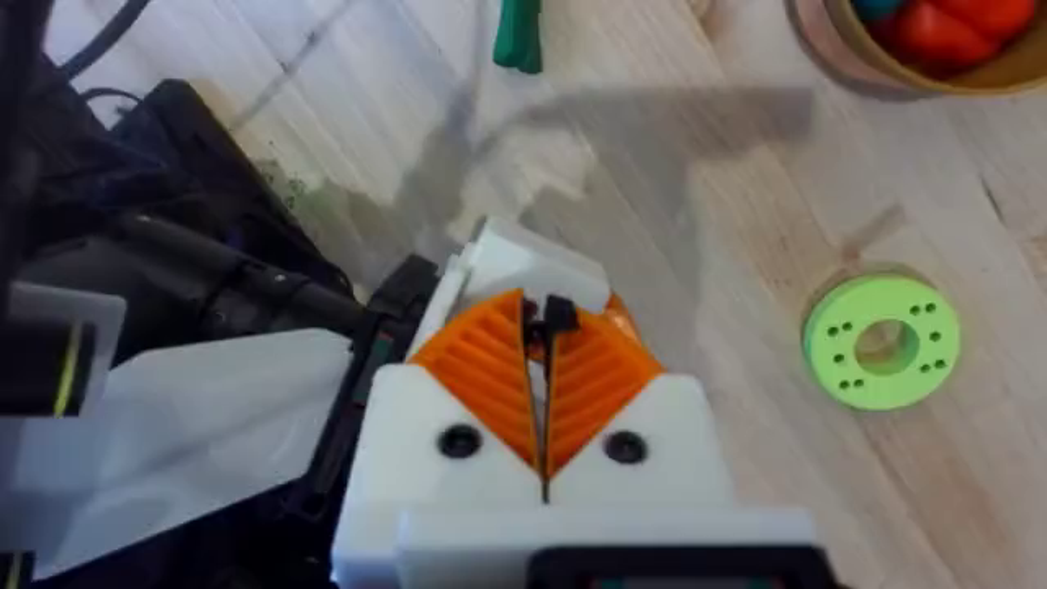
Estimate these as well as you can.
need width of the green disc
Roughly is fine. Answer in a sentence. The true width of the green disc is 9 centimetres.
What's the z-distance of the small black screw located at (624, 444) from the camera? Roughly is fine. Answer in a sentence. The small black screw located at (624, 444) appears at a camera distance of 14 centimetres.
